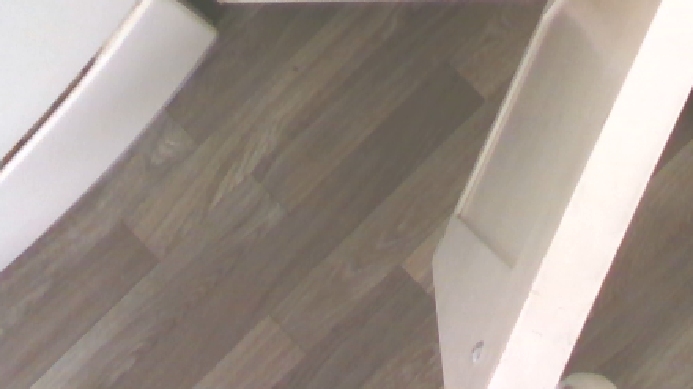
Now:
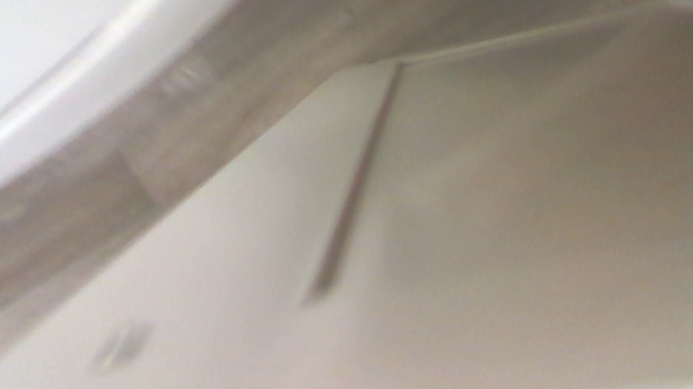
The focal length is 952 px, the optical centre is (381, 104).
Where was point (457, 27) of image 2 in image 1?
[383, 65]
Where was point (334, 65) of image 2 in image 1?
[290, 114]
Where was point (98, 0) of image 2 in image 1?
[88, 24]
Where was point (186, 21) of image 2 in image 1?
[160, 71]
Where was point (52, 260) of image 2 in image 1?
[77, 328]
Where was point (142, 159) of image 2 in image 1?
[142, 224]
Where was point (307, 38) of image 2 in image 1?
[264, 97]
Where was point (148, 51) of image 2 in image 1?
[133, 97]
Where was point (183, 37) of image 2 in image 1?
[160, 94]
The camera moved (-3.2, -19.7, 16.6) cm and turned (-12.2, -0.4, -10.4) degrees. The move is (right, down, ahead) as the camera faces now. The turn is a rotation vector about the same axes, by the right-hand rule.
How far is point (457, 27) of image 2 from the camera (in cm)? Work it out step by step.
In image 1: (383, 65)
Lens distortion: small
Without the rotation = (383, 65) rotated by (12.2, 0.4, 10.4) degrees = (416, -140)
Disparity in y = -140 - 27 = -167 px
Pixels from centre = -140 - 104 = -244 px
Depth = (focal length × move down - pixels from centre × move ahead) / disparity = (952 × (-19.7) - (-244) × 16.6) / (-167) = (-18754.4 - (-4050.4)) / (-167) = -14704 / (-167) = 88.0 cm
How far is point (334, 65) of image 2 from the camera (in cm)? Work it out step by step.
In image 1: (290, 114)
Lens distortion: small
Without the rotation = (290, 114) rotated by (12.2, 0.4, 10.4) degrees = (313, -107)
Disparity in y = -107 - 65 = -172 px
Pixels from centre = -107 - 104 = -211 px
Depth = (focal length × move down - pixels from centre × move ahead) / disparity = (952 × (-19.7) - (-211) × 16.6) / (-172) = (-18754.4 - (-3502.6)) / (-172) = -15251.8 / (-172) = 88.7 cm
